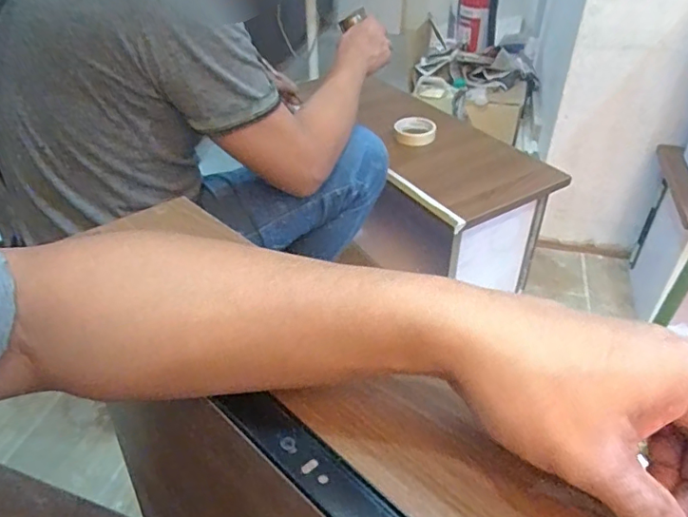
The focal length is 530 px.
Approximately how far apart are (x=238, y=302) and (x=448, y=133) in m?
1.07

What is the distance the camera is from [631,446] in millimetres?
210

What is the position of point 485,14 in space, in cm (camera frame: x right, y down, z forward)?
(54.7, -94.4, 207.1)

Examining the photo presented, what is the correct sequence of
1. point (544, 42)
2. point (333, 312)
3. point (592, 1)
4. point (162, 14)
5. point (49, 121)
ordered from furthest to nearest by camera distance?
point (544, 42) → point (592, 1) → point (49, 121) → point (162, 14) → point (333, 312)

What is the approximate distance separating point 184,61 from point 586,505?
0.56 m

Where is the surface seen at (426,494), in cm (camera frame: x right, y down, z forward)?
(3.9, 11.2, 25.3)

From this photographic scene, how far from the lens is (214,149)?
0.82m

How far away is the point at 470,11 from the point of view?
209.5cm

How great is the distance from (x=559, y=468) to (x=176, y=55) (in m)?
0.55

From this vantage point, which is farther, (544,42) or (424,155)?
(544,42)

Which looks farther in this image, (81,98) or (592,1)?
(592,1)

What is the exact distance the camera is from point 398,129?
1.20 metres

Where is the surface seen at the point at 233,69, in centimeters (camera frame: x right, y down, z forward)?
(-12.9, -22.0, 62.5)

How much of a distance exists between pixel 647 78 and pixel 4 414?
145.9 centimetres

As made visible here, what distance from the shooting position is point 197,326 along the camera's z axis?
0.25 metres

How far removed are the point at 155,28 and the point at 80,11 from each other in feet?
0.25

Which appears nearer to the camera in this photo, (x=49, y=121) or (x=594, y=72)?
(x=49, y=121)

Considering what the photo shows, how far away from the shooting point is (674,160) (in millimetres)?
1105

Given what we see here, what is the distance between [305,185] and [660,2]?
835 millimetres

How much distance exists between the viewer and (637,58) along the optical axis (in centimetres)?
111.5

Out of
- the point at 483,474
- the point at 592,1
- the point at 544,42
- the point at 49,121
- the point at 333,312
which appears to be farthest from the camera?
the point at 544,42

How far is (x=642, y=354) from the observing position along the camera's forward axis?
0.21m

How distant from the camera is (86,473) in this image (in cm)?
93.0
